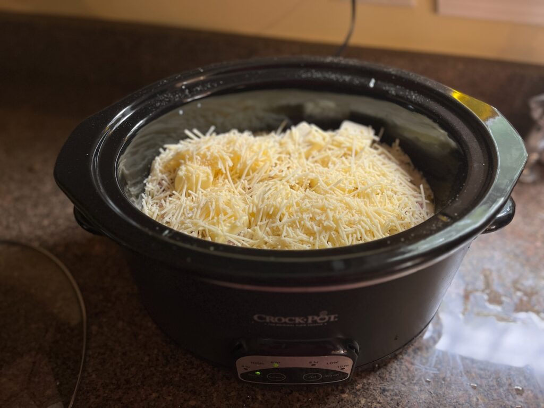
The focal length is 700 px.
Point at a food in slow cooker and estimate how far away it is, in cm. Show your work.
Position in the image: (288, 188)
Endpoints: (146, 186), (429, 188)
Size in the image = √((429 − 146)² + (188 − 186)²) = 283 px
Actual size ≈ 27.3 cm
Depth = focal length × actual size ÷ size in the image = 700 × 27.3 ÷ 283 = 67.5 cm
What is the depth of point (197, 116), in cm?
75.1
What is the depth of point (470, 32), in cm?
89.9
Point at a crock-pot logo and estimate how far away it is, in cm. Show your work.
Position in the image: (296, 320)
Endpoints: (254, 320), (338, 319)
Size in the image = √((338 − 254)² + (320 − 319)²) = 84 px
Actual size ≈ 6.7 cm
Depth = focal length × actual size ÷ size in the image = 700 × 6.7 ÷ 84 = 55.8 cm
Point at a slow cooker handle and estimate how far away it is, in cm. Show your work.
Position in the image: (502, 217)
Endpoints: (485, 233), (515, 202)
Size in the image = √((515 − 485)² + (233 − 202)²) = 43 px
Actual size ≈ 3.6 cm
Depth = focal length × actual size ÷ size in the image = 700 × 3.6 ÷ 43 = 58.6 cm
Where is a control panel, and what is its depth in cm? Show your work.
Position in the image: (296, 363)
Endpoints: (235, 366), (356, 358)
Size in the image = √((356 − 235)² + (366 − 358)²) = 121 px
Actual size ≈ 10.2 cm
Depth = focal length × actual size ÷ size in the image = 700 × 10.2 ÷ 121 = 59.0 cm
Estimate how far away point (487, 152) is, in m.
0.614
